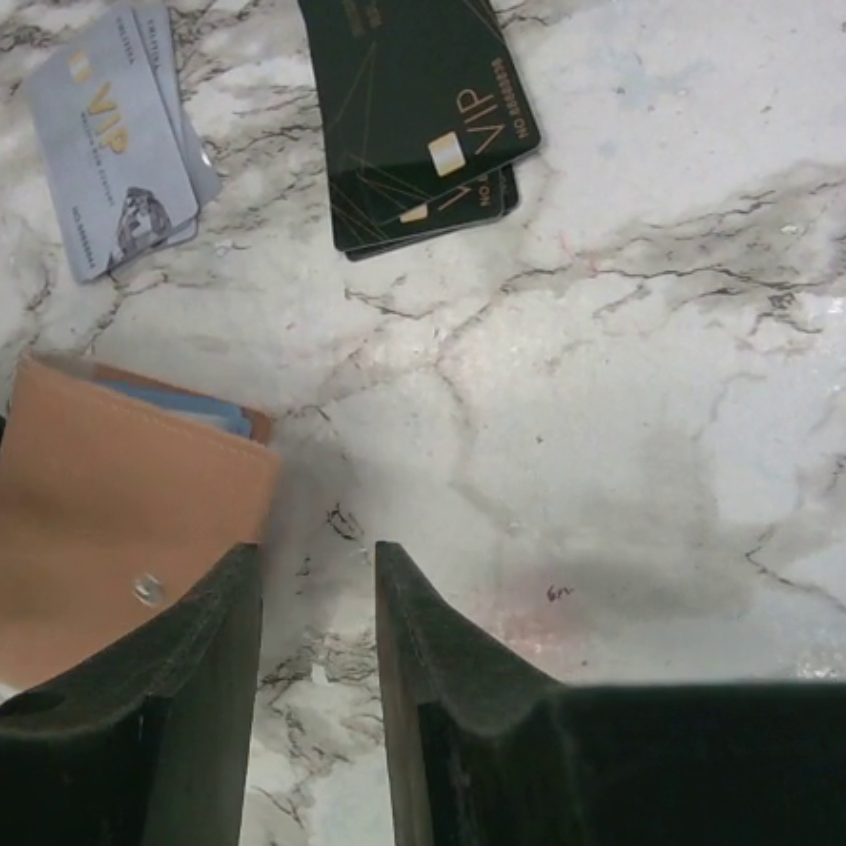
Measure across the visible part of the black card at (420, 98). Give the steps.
True span ≈ 6.2 cm
Opposite edges: (322, 115), (519, 83)
Apparent span = sqrt((519 - 322)^2 + (115 - 83)^2) = 200 px
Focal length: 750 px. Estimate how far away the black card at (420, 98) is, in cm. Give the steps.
Depth = focal length * true span / apparent span = 750 * 6.2 / 200 = 23.2 cm
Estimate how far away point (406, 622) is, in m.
0.099
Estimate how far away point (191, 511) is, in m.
0.199
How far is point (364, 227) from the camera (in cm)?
23.1
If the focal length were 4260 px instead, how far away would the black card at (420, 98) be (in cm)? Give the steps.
Depth = focal length * true span / apparent span = 4260 * 6.2 / 200 = 132.1 cm
